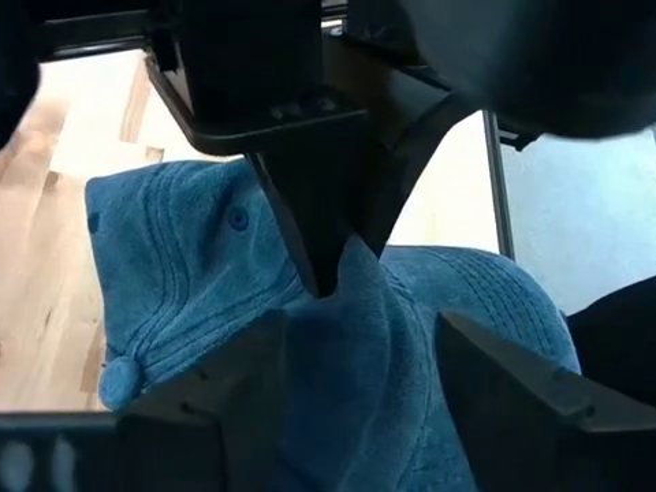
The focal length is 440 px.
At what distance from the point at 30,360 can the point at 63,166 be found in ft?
0.542

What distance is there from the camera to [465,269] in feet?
0.617

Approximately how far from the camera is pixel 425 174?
0.509 metres

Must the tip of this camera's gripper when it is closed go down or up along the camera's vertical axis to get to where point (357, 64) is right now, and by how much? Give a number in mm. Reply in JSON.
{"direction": "up", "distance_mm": 65}

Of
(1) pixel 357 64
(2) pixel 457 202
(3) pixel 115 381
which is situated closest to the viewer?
(1) pixel 357 64

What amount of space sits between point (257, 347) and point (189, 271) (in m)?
0.077

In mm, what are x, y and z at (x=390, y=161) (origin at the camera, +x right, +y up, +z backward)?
(15, 20, -108)

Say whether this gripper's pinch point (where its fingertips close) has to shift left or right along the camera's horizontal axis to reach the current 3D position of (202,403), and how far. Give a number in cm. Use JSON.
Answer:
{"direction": "left", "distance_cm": 2.6}

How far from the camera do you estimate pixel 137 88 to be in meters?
0.428

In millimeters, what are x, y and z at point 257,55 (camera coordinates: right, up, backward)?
(-11, 31, -72)

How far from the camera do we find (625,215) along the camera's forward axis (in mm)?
2043

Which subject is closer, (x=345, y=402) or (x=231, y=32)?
(x=231, y=32)

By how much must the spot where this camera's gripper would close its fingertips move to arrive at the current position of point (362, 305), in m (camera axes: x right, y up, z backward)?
(0.002, 0.004, -0.013)

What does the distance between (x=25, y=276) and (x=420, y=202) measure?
0.378 meters

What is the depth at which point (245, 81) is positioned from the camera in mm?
74

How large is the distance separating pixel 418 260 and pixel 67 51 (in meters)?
0.146

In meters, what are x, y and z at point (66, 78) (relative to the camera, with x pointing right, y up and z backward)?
(-0.246, 0.157, -0.409)

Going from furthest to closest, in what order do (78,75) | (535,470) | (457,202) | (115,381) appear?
(457,202), (78,75), (115,381), (535,470)

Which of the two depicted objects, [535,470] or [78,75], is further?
[78,75]

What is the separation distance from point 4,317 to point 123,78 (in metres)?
0.245

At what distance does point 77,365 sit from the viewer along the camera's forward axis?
1.074 feet

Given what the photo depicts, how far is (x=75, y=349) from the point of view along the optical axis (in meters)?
0.331

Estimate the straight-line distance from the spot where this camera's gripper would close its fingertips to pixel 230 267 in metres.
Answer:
0.057

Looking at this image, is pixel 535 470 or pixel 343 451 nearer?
pixel 535 470

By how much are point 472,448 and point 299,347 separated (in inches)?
2.08

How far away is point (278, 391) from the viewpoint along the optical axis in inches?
3.87

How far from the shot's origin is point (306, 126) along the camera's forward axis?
0.262ft
